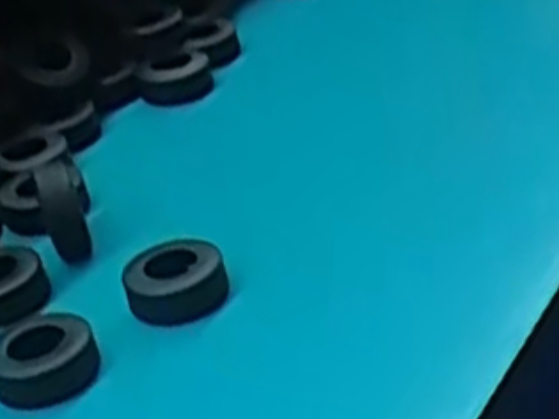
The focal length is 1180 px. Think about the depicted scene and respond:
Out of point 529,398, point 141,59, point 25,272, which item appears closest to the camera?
point 25,272

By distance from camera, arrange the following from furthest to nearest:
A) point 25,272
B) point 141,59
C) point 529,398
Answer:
point 141,59 > point 529,398 > point 25,272

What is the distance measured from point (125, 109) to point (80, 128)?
32 millimetres

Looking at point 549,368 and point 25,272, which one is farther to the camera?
point 549,368

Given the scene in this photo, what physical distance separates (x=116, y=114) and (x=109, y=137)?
0.026 meters

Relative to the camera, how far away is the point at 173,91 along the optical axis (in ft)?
2.225

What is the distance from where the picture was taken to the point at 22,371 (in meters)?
0.427

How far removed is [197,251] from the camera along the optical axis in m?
0.472

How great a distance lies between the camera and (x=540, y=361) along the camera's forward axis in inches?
25.42

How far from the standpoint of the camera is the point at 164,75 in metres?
0.687

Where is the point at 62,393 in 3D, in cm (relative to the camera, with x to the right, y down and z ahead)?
(-7.8, 6.7, 43.3)

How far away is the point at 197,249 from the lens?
0.473m

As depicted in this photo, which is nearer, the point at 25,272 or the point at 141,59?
the point at 25,272

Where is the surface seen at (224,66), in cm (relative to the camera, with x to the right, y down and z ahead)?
(-3.3, -8.6, 71.7)

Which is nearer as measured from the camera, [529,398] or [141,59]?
[529,398]

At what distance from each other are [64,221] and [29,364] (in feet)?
0.323

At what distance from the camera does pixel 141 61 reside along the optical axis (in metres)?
0.710

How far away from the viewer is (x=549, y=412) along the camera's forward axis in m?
0.639

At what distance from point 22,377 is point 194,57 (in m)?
0.296

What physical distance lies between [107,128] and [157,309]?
0.230 meters

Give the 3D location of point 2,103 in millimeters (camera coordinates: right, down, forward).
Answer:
(-151, -58, 661)

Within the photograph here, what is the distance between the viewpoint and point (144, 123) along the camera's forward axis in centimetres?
68.1
